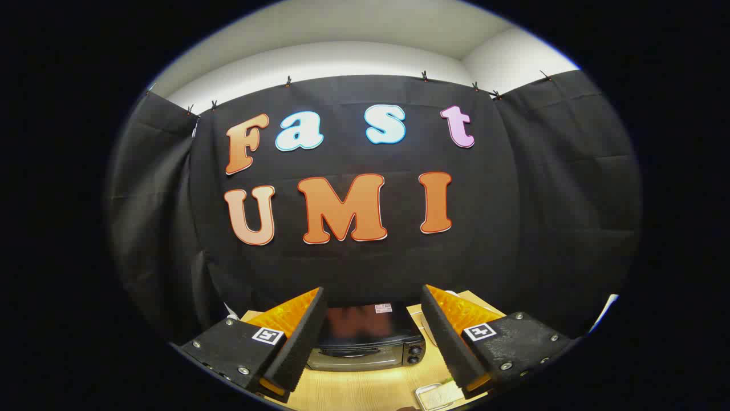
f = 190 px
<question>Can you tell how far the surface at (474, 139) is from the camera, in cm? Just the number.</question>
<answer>83.5</answer>
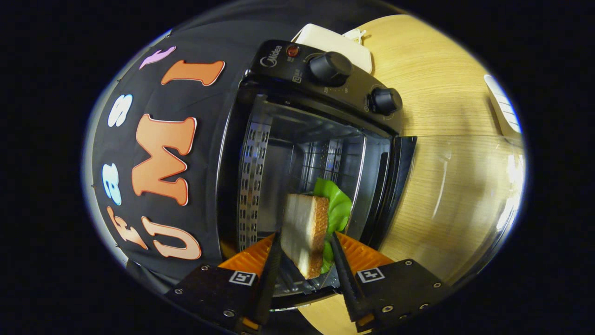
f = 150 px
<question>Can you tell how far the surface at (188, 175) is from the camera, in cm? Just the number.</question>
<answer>46.3</answer>
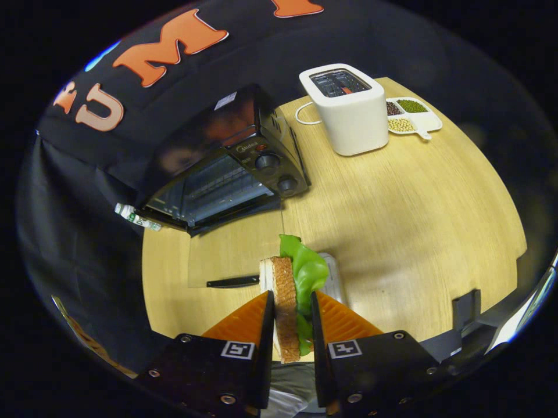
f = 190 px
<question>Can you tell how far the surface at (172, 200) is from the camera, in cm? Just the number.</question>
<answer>41.6</answer>
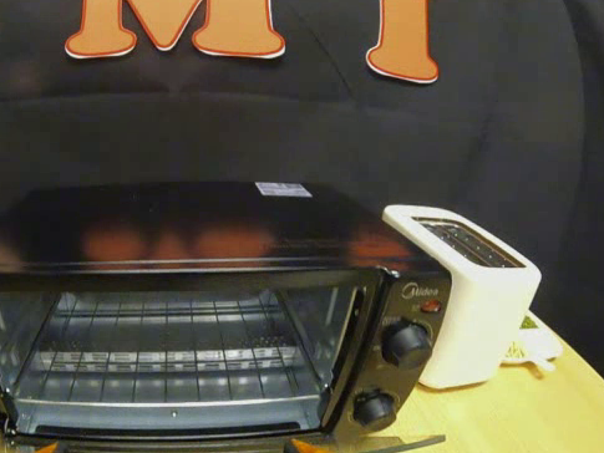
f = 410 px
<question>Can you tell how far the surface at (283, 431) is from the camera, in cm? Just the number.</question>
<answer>28.0</answer>
